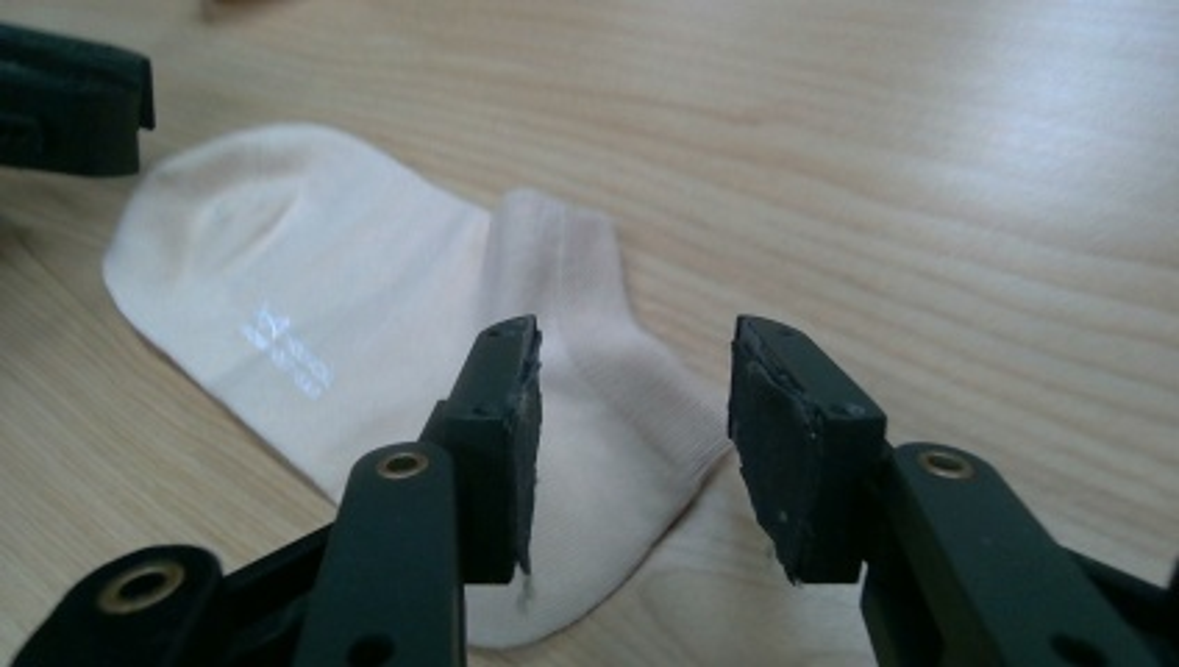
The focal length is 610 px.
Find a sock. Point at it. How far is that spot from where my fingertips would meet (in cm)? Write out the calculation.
Where the fingertips would meet: pixel (636, 368), depth ≈ 11.2 cm
Sock: pixel (310, 273), depth ≈ 17.1 cm
Forward = object depth - fingertip depth = 17.1 - 11.2 = 5.9 cm
Right of the fingertips ≈ -8.8 cm
Down from the fingertips ≈ -2.3 cm
Distance = √(forward² + right² + down²) = √(5.9² + (-8.8)² + (-2.3)²) = 10.8 cm
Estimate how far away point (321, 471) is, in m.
0.136
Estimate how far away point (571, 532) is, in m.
0.122
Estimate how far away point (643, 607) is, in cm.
11.3
